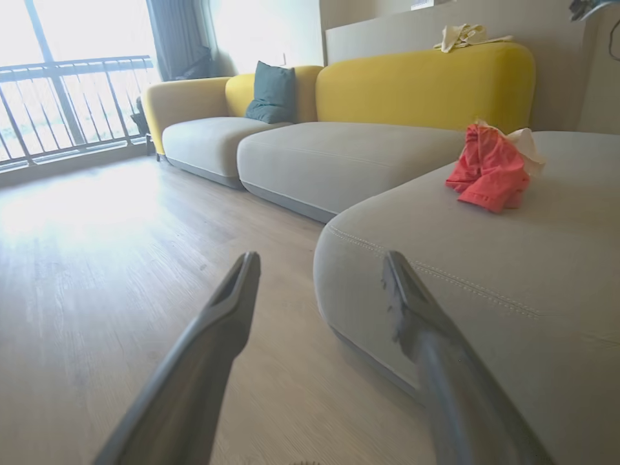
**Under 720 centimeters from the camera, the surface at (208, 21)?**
Yes

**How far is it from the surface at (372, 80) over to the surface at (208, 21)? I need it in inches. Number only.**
91.6

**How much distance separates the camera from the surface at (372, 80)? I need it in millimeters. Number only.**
1485

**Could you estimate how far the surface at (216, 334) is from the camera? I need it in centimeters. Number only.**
7.7

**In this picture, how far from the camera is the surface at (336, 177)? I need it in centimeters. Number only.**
114.0

